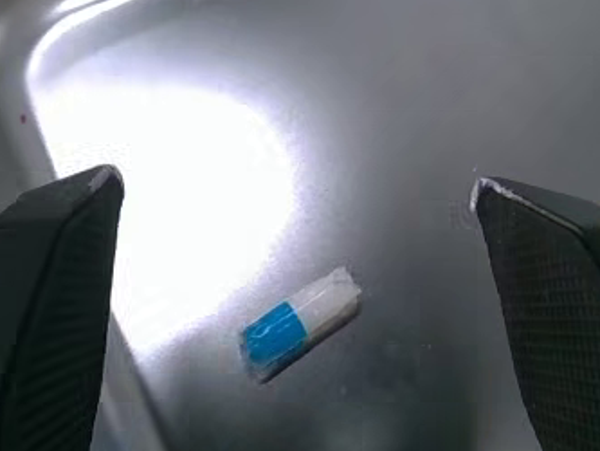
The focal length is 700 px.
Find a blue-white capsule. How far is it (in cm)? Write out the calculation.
Pixel: (298, 323)
Edge pixels: (243, 363), (354, 283)
Apparent size = √((354 - 243)² + (363 - 283)²) = 137 px
True size ≈ 2.6 cm
Distance = focal length × true size / apparent size = 700 × 2.6 / 137 = 13.3 cm
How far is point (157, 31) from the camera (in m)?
0.166
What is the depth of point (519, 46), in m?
0.163
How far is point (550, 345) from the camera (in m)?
0.080
